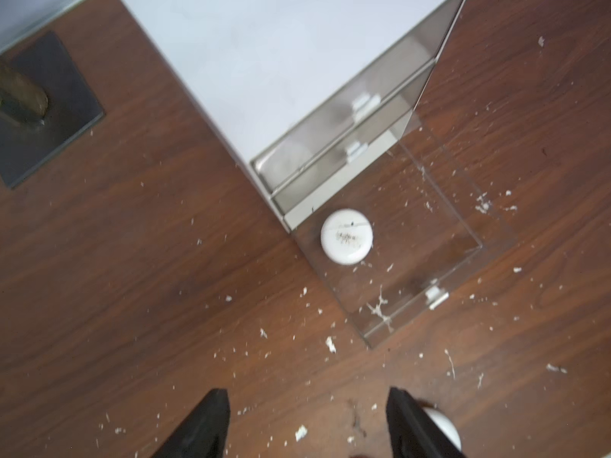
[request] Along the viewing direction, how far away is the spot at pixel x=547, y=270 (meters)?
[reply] About 0.251 m from the camera.
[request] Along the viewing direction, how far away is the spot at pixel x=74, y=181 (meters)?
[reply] About 0.305 m from the camera.
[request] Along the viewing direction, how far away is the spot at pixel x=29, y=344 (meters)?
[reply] About 0.270 m from the camera.
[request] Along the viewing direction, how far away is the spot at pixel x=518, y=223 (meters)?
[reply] About 0.262 m from the camera.
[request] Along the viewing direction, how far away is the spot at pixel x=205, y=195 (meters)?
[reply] About 0.289 m from the camera.
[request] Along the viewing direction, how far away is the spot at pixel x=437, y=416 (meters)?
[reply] About 0.217 m from the camera.
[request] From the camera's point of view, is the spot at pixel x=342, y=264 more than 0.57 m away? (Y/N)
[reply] N
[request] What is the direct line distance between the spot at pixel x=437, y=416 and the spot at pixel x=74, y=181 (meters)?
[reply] approx 0.450 m
